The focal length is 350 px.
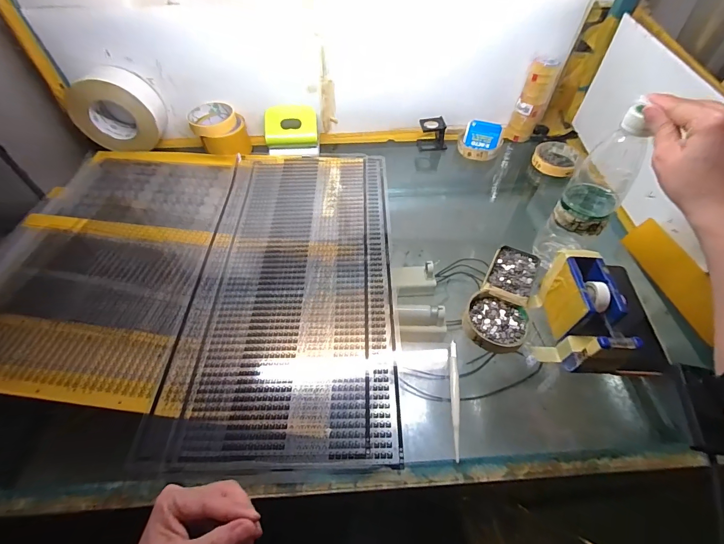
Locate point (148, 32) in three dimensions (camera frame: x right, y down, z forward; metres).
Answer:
(-0.372, -0.417, 0.610)

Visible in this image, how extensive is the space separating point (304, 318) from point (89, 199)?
0.473 meters

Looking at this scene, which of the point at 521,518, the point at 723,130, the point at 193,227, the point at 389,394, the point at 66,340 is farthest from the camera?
the point at 521,518

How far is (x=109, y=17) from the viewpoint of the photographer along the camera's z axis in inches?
23.56

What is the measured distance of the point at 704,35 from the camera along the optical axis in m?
0.631

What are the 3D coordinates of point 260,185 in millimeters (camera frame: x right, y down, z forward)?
(-184, -158, 636)

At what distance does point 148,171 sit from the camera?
0.675 m

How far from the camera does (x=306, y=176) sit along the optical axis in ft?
2.113

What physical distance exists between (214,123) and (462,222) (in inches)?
23.77

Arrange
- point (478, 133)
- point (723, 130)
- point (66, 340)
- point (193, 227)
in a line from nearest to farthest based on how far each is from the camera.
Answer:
1. point (723, 130)
2. point (66, 340)
3. point (193, 227)
4. point (478, 133)

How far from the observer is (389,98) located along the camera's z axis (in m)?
0.824

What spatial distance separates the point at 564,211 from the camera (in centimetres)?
44.9

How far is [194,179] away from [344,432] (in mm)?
523

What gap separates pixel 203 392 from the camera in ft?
1.334

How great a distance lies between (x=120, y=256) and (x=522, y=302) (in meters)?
0.592

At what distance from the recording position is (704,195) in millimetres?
293

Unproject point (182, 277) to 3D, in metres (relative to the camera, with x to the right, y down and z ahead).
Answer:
(-0.262, 0.008, 0.511)

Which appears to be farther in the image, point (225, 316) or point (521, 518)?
point (521, 518)

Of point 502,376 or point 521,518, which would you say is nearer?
point 502,376

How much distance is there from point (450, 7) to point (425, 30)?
60 mm

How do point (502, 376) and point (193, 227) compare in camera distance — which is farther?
point (502, 376)

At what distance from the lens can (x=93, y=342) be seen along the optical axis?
45.1cm

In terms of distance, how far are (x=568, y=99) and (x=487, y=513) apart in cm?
109.5
